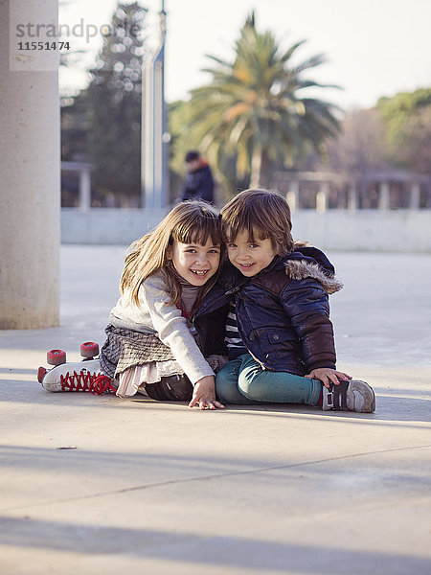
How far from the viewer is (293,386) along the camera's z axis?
3666 millimetres

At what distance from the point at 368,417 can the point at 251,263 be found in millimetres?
802

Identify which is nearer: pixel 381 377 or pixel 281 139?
pixel 381 377

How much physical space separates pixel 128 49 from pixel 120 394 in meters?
58.7

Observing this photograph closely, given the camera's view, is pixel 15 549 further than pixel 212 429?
No

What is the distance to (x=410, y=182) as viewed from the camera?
2426 inches

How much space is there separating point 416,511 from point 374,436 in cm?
86

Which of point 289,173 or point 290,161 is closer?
point 290,161

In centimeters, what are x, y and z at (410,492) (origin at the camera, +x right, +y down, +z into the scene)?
(56, 58, 252)

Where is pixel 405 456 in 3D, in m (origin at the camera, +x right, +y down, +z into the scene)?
(0.63, 0.56, 2.91)

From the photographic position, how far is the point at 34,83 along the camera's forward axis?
6.25 meters

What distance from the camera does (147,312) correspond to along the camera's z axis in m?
3.88

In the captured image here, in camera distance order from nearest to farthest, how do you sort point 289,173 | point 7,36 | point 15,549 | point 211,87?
1. point 15,549
2. point 7,36
3. point 211,87
4. point 289,173

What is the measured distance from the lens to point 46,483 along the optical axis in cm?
256

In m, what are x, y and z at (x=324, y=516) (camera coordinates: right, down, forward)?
(0.28, 0.59, 2.29)

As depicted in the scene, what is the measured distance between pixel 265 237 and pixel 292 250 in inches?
8.0

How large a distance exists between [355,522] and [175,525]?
0.46 meters

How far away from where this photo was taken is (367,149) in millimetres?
63531

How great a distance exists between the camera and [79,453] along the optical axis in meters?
2.91

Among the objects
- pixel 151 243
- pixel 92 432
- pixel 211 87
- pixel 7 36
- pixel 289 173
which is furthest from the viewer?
pixel 289 173

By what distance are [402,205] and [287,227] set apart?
6275 centimetres

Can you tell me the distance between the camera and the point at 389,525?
2225 mm

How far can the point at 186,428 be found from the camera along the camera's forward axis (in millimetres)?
3297
